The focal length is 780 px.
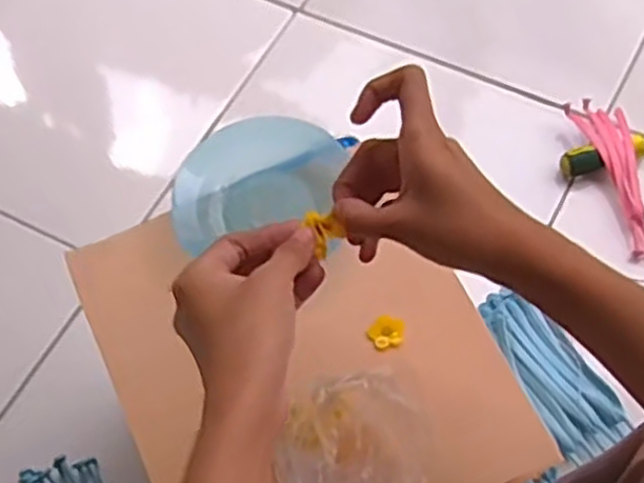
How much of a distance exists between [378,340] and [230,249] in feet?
0.46

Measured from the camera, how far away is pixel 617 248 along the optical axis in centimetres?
78.0

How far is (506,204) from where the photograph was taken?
1.264ft

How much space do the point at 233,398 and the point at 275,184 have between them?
259mm

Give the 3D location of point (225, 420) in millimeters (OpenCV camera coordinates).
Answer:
(-39, 75, 322)

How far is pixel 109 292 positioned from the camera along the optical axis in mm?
534

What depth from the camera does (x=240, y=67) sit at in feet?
3.17

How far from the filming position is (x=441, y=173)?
0.38 meters

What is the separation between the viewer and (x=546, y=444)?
0.46 metres

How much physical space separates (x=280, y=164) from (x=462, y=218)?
220mm

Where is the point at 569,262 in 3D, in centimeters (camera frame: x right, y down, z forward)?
(11.5, 1.0, 35.1)

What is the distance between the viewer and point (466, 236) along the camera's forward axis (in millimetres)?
370

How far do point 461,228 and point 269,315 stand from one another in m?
0.10

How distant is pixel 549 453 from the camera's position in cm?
45.6

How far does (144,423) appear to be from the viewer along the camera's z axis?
0.51 metres

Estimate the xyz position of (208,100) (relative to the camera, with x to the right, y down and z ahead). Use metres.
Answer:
(-0.128, -0.161, 0.959)
